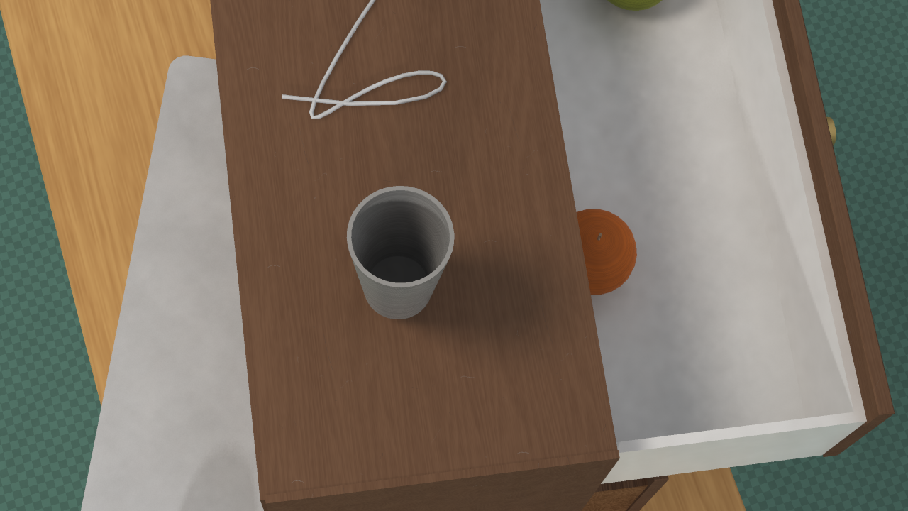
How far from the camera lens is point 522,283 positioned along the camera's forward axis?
1150mm

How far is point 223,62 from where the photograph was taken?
1195 millimetres

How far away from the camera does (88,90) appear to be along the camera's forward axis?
1.53m

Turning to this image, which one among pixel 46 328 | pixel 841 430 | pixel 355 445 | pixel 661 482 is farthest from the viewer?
pixel 46 328

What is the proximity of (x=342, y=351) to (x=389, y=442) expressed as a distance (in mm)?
74

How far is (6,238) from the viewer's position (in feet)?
8.00

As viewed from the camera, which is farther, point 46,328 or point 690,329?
point 46,328

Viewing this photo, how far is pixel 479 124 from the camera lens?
1189mm

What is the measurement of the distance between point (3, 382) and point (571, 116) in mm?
1299

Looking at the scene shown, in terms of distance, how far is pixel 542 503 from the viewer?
1.25m

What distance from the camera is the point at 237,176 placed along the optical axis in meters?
1.17

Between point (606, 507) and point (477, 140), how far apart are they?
1.267 feet

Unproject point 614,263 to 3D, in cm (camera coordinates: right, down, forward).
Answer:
(12.8, 0.7, 126.2)

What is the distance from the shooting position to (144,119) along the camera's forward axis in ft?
5.01

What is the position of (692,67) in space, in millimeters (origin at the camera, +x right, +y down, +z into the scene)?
(209, -164, 1387)

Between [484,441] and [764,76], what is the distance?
1.328 ft
